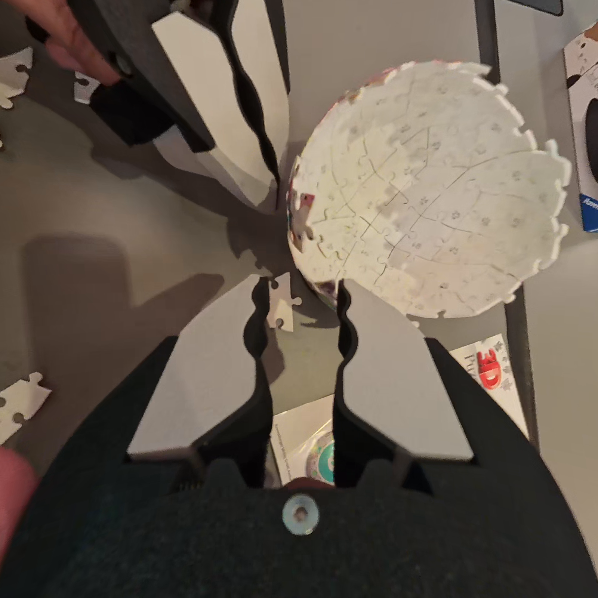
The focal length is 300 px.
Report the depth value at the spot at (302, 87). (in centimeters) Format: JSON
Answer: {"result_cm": 22.8}
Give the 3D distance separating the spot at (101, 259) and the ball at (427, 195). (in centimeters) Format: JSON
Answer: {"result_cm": 20.3}
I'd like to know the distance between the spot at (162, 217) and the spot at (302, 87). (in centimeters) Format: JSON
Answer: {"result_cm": 14.2}
